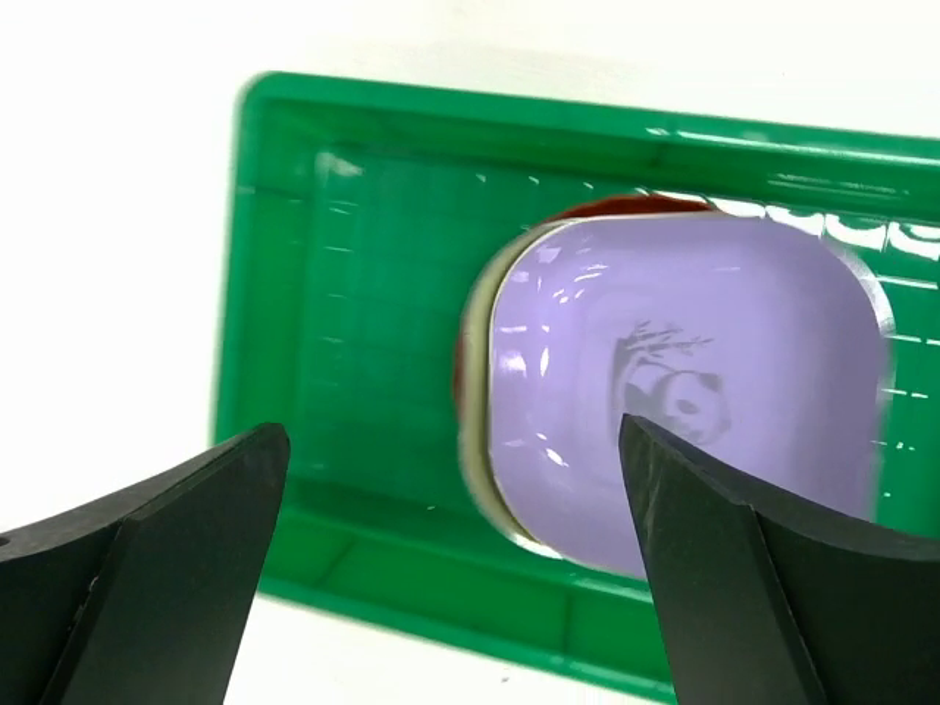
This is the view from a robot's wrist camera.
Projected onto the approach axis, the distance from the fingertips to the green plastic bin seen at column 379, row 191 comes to 7.2 inches.
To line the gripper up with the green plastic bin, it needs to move 1.7 inches left.
